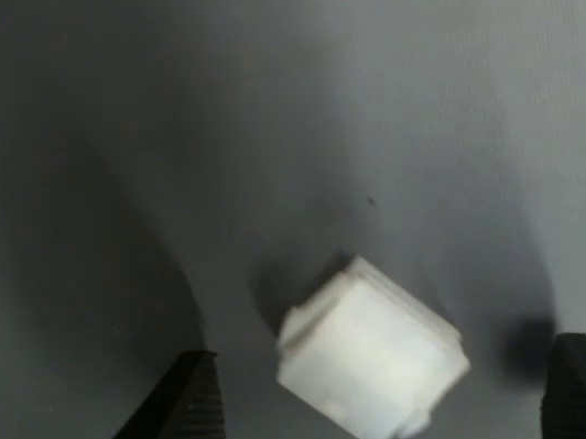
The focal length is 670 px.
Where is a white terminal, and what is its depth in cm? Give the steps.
Position in the image: (371, 365)
Edges: (300, 305), (435, 406)
Apparent span = √((435 − 300)² + (406 − 305)²) = 169 px
Actual span ≈ 3.0 cm
Distance = focal length × actual span ÷ apparent span = 670 × 3.0 ÷ 169 = 11.9 cm
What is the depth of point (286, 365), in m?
0.117
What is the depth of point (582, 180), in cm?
11.9
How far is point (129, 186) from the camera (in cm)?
11.9
